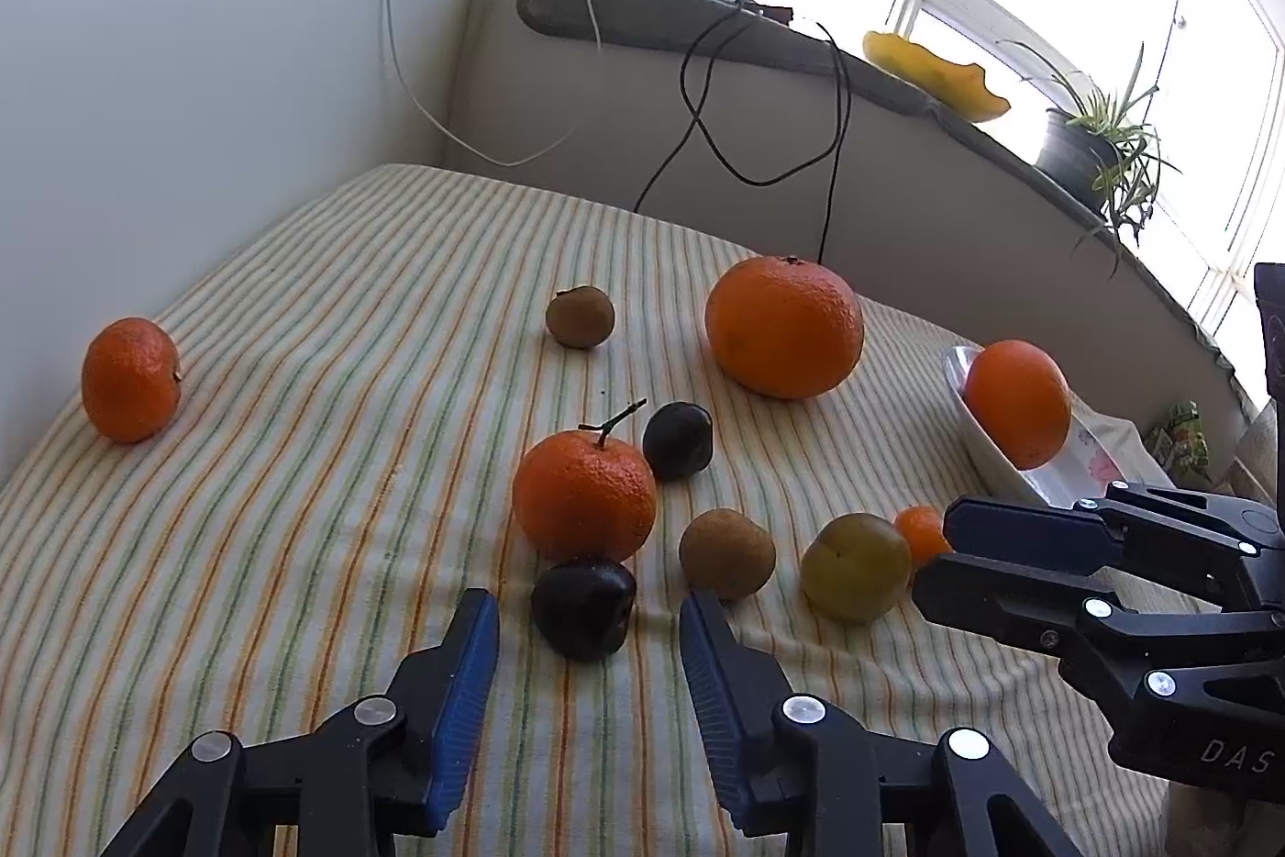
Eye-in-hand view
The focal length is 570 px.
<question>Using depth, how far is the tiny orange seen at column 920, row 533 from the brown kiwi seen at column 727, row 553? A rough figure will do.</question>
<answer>3 inches</answer>
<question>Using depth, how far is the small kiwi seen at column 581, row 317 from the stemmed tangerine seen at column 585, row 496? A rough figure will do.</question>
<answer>4 inches</answer>
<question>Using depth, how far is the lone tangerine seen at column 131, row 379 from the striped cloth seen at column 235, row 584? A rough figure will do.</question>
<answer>3 inches</answer>
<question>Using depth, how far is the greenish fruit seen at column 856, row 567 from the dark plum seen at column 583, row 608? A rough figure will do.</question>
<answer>3 inches</answer>
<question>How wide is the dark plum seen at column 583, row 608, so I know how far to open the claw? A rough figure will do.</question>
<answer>1 inch</answer>
